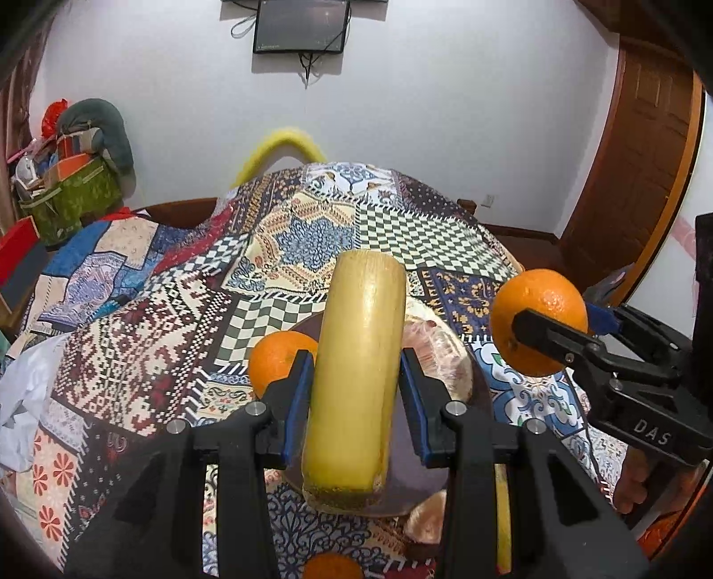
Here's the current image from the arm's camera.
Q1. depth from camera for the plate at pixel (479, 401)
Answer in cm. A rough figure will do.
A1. 20 centimetres

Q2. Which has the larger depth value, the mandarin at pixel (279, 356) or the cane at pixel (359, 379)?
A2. the mandarin

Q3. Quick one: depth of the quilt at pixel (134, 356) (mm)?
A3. 187 millimetres

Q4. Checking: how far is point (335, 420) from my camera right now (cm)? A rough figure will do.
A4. 9 centimetres

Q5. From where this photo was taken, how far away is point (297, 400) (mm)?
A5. 85 millimetres

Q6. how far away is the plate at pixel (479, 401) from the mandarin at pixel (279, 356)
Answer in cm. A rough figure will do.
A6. 17 centimetres

